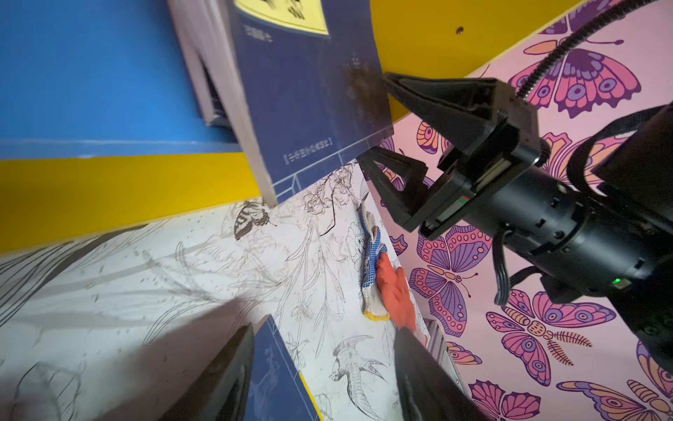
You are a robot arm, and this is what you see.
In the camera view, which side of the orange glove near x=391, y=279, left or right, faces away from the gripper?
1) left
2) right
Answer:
2
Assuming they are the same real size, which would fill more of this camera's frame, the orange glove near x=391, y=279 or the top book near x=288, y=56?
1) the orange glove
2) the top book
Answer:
2
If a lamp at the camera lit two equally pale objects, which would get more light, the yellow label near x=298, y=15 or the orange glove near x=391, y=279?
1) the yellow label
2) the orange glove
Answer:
1
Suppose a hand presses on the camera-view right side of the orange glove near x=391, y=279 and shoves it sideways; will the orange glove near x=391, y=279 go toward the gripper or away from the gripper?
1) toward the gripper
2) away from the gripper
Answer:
1
